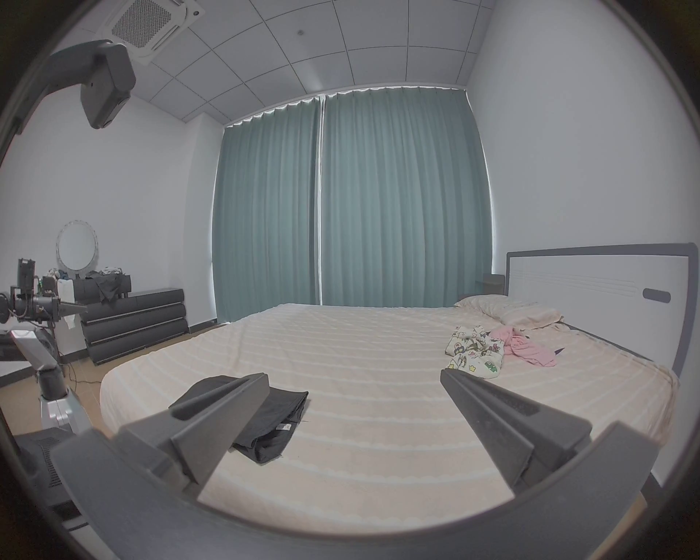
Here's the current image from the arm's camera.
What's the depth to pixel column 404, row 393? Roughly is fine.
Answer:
around 0.5 m
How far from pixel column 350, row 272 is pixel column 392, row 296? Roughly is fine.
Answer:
around 0.5 m
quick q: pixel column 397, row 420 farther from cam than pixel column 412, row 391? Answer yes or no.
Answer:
no
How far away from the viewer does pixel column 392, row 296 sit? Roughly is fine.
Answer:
around 1.9 m
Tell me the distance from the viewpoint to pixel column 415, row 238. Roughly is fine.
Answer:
around 1.8 m
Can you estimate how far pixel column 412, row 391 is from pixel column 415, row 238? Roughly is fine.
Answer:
around 1.6 m
